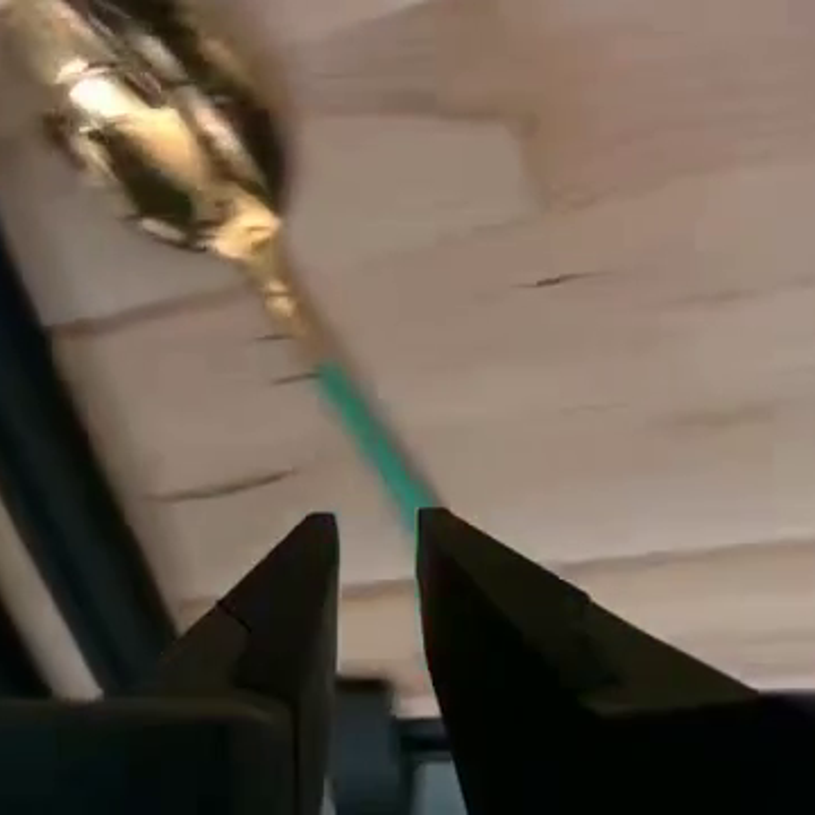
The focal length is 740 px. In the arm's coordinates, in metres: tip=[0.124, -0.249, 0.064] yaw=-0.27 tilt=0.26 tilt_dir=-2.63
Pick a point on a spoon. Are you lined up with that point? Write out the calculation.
Spoon: pixel (157, 116)
Where the gripper would land: (413, 348)
Gap right in the picture ≈ -0.053 m
Gap up in the picture ≈ 0.051 m
Picture right, in the arm's axes = (cos(yaw), sin(yaw)) = (cos(-0.27), sin(-0.27)) = (0.964, -0.267)
Picture up, in the arm's axes = (-sin(yaw), cos(yaw)) = (0.267, 0.964)
Move = gap right × picture right + gap up × picture up = -0.053 × (0.964, -0.267) + 0.051 × (0.267, 0.964) = (-0.037, 0.063) m
Goal = tip + move = (0.124, -0.249) + (-0.037, 0.063) = (0.087, -0.186) m
Distance to move = √((-0.037)² + 0.063²) = 0.073 m
Lined up (within 0.02 m)? 0.073 ≥ 0.02, so no
